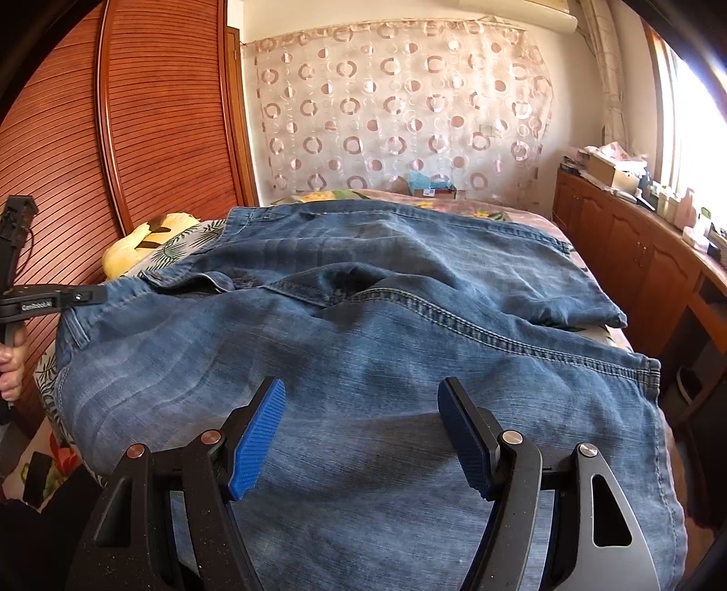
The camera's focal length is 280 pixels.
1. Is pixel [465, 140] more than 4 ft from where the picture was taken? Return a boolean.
true
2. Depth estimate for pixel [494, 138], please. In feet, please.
4.9 ft
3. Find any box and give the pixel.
[432, 187]
